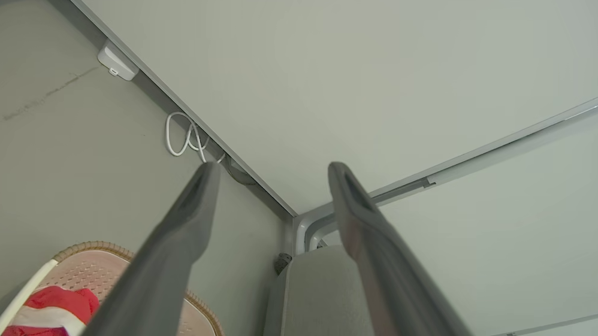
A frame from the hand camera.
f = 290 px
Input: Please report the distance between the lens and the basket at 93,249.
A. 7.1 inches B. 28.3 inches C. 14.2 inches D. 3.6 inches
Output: C
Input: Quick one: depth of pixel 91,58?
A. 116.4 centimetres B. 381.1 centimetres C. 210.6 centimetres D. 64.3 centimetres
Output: D
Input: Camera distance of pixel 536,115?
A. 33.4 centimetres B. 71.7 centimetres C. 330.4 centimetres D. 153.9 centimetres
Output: B
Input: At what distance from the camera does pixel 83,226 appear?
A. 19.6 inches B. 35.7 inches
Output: A
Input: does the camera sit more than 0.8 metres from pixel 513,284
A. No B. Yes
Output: B
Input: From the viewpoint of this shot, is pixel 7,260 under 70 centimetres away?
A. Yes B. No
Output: A
